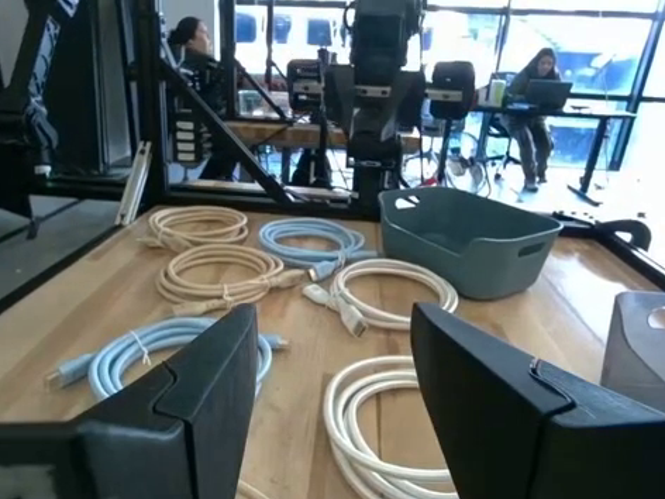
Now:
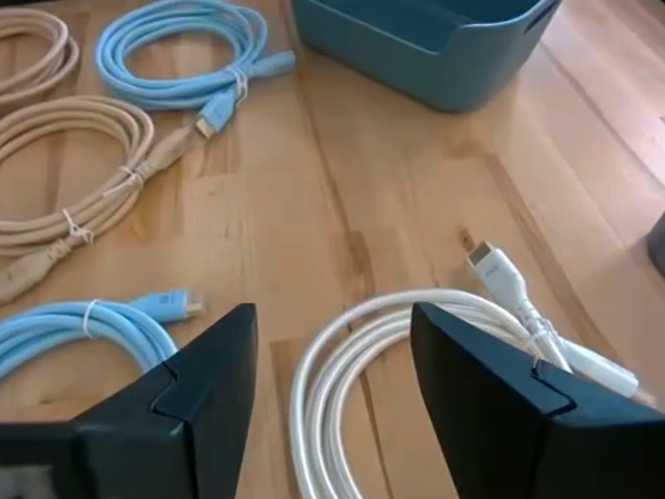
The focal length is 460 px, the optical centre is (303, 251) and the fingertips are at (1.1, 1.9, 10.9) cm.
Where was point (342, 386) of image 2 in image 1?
[361, 395]
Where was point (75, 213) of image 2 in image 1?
[228, 288]
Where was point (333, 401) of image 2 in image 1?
[353, 400]
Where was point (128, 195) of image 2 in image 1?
[260, 291]
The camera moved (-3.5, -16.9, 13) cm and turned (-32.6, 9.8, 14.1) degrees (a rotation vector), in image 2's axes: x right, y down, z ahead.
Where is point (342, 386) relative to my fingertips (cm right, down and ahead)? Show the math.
In image 1: (361, 395)
Lens distortion: small
Without the rotation = (361, 395) rotated by (32.6, -9.8, -14.1) degrees = (281, 119)
Disparity in y = 119 - 386 = -267 px
Pixels from centre = 119 - 251 = -132 px
Depth = (focal length * move down - pixels from centre * move ahead) / disparity = (460 * (-16.9) - (-132) * 13) / (-267) = (-7774 - (-1716)) / (-267) = -6058 / (-267) = 22.7 cm
Right of the camera = (x - centre x) * depth / focal length = (342 - 303) * 22.7 / 460 = 1.9 cm
Down from the camera = (y - centre y) * depth / focal length = (386 - 251) * 22.7 / 460 = 6.7 cm
Offset = (right, down, depth) - fingertips = (1.9, 6.7, 22.7) - (1.1, 1.9, 10.9) = (0.8, 4.8, 11.8) cm
Between the fingers? no
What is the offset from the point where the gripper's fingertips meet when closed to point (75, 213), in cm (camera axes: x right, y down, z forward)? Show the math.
In image 1: (228, 288)
Lens distortion: small
Without the rotation = (228, 288) rotated by (32.6, -9.8, -14.1) degrees = (106, 37)
Disparity in y = 37 - 213 = -176 px
Pixels from centre = 37 - 251 = -214 px
Depth = (focal length * move down - pixels from centre * move ahead) / disparity = (460 * (-16.9) - (-214) * 13) / (-176) = (-7774 - (-2782)) / (-176) = -4992 / (-176) = 28.4 cm
Right of the camera = (x - centre x) * depth / focal length = (75 - 303) * 28.4 / 460 = -14.1 cm
Down from the camera = (y - centre y) * depth / focal length = (213 - 251) * 28.4 / 460 = -2.3 cm
Offset = (right, down, depth) - fingertips = (-14.1, -2.3, 28.4) - (1.1, 1.9, 10.9) = (-15.2, -4.2, 17.5) cm
Between the fingers? no
